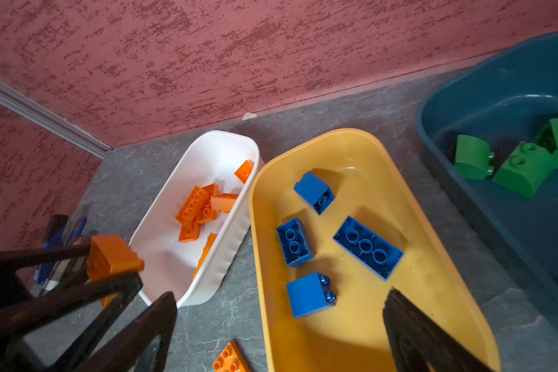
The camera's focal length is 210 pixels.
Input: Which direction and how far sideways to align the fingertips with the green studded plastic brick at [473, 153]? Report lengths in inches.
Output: Should be 7.9 in to the right.
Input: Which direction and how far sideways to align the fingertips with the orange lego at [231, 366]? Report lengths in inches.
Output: Should be 2.0 in to the left.
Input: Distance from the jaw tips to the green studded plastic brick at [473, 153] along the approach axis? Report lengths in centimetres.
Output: Roughly 14.1 cm.
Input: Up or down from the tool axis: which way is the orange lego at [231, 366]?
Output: Shift down.
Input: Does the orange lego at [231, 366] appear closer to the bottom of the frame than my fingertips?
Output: Yes.
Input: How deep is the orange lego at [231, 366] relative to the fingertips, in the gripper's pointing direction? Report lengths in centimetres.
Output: That'd be 6.9 cm.
